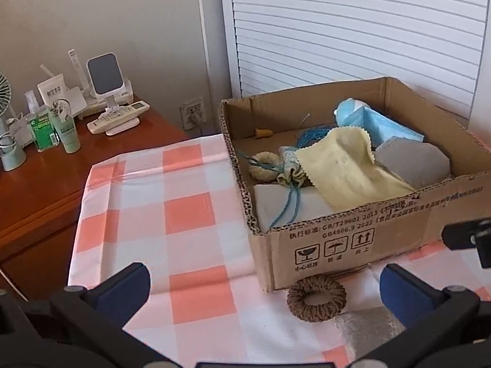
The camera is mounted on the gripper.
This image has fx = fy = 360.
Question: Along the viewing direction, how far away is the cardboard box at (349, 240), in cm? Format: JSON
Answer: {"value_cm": 27.6}

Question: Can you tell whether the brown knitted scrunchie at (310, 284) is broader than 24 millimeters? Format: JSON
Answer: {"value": true}

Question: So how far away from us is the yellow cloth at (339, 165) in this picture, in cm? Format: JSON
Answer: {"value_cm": 36.0}

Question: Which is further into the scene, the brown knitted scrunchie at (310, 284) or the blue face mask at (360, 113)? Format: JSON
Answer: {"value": "blue face mask"}

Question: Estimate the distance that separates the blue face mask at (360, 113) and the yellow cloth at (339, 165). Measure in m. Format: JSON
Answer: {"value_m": 0.088}

